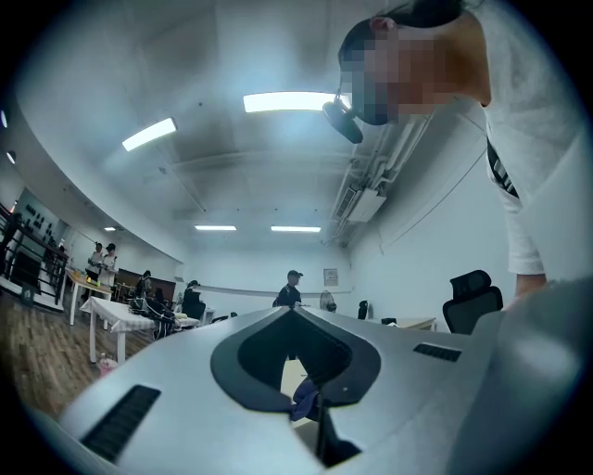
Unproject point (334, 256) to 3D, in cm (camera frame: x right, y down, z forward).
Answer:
(141.8, 66.7, 466.8)

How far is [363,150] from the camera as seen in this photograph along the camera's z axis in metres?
2.178

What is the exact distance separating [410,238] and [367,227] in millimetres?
1498

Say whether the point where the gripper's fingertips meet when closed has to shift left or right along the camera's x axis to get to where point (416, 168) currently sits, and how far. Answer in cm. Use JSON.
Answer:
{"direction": "right", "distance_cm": 197.9}

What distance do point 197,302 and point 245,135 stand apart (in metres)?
2.975

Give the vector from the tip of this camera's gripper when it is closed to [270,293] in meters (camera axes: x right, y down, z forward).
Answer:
(-0.754, 1.719, 4.047)

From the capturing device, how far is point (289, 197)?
3281 millimetres

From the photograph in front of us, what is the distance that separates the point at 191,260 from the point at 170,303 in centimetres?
172.0

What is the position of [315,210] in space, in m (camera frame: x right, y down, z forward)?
(0.581, -0.730, 3.672)

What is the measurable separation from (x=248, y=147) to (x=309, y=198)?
5.822 feet

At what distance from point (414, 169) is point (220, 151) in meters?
3.472

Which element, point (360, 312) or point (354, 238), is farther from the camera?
point (354, 238)

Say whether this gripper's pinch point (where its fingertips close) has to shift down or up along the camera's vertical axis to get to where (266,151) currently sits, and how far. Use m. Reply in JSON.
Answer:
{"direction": "up", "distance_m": 1.562}

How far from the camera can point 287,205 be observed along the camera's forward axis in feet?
11.617

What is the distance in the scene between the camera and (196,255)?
14.617 ft

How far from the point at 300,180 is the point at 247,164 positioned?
112.3 centimetres

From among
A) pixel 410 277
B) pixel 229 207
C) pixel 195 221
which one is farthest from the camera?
pixel 195 221

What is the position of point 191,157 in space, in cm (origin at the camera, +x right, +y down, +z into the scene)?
(-211.4, -165.3, 225.3)

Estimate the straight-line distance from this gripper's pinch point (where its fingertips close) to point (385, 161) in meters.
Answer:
2.418

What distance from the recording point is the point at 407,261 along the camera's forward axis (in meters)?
2.009

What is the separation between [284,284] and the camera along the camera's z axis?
4260mm

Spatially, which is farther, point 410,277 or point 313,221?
point 313,221

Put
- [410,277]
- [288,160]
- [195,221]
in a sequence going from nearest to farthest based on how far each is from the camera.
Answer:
[410,277], [288,160], [195,221]

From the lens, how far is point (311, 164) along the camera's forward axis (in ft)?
7.993

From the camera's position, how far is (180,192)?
2965 mm

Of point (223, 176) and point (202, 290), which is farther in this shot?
point (202, 290)

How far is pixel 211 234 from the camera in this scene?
4.630 metres
